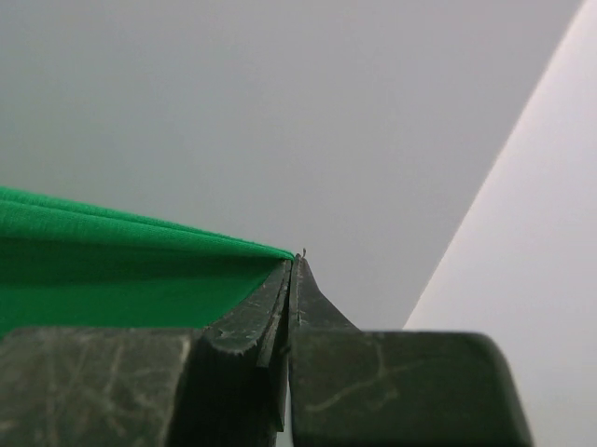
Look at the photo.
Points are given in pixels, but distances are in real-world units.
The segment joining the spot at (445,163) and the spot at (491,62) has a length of 11.8cm.
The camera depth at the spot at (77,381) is 3.1cm.
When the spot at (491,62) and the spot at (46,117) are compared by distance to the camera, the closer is the spot at (46,117).
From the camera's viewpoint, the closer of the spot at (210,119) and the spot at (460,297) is the spot at (210,119).
